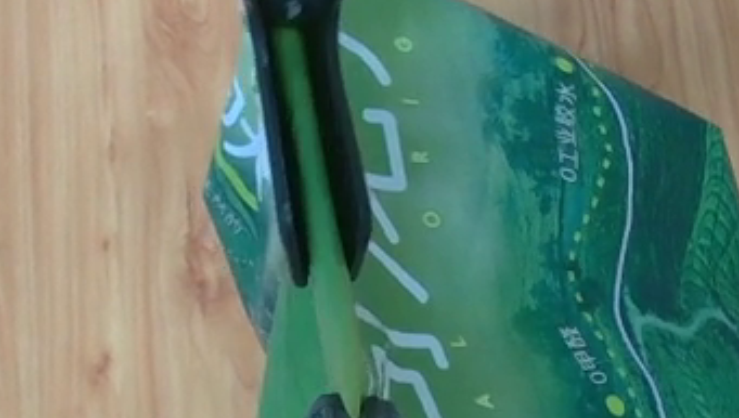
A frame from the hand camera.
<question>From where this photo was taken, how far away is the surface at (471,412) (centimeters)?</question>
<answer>approx. 16.8 centimeters</answer>
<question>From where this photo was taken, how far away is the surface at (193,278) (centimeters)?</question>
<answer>approx. 40.7 centimeters</answer>
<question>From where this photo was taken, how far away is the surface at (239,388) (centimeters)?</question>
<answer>approx. 38.4 centimeters</answer>
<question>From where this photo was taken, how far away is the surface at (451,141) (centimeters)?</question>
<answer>approx. 20.2 centimeters</answer>
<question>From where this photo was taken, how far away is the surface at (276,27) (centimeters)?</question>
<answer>approx. 15.1 centimeters</answer>
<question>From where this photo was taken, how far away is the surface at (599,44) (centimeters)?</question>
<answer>approx. 34.4 centimeters</answer>
